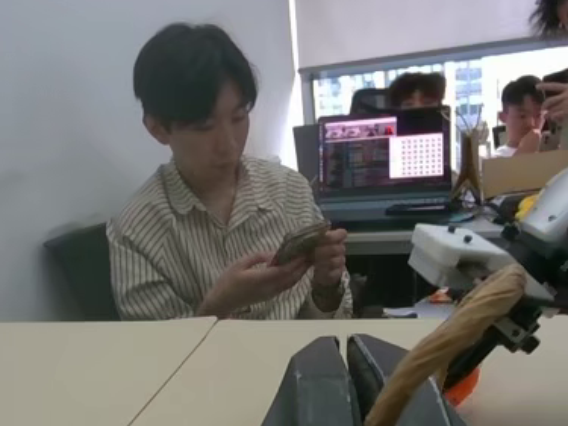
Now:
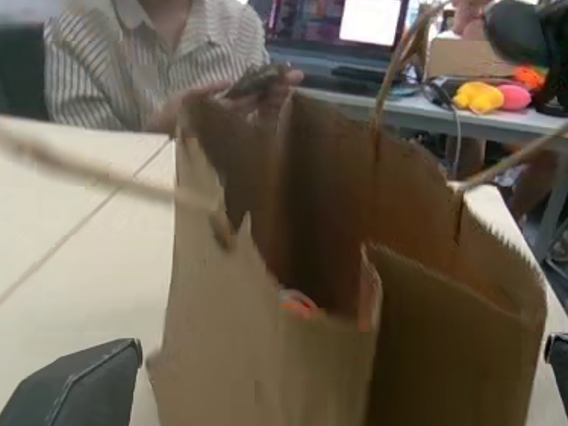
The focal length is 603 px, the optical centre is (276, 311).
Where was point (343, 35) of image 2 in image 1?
[392, 175]
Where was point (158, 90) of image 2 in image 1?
[216, 262]
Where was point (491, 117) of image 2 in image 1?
hidden
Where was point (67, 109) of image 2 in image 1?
[132, 297]
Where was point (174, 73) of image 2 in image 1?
[230, 244]
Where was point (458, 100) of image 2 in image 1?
[522, 215]
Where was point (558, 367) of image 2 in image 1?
on the gripper
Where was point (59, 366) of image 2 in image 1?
on the gripper
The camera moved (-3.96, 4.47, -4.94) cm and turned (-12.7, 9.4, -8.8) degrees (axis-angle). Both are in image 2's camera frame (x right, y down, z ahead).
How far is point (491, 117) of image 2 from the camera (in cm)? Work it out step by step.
Same point in image 1: hidden, so can't triangulate
Estimated depth ≈ 115.3 cm
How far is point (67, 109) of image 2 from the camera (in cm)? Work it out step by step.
Same point in image 1: (132, 297)
Lens distortion: small
Corrected for the turn = (132, 297) rotated by (12.7, -9.4, 8.8) degrees = (30, 123)
Disparity in x = 30 - 67 = -37 px
Pixels from centre = 30 - 276 = -246 px
Depth = (focal length · move right - pixels from centre · move ahead) / disparity = (603 · (-3.96) - (-246) · (-4.94)) / (-37) = (-2387.88 - 1215.24) / (-37) = -3603.12 / (-37) = 97.4 cm
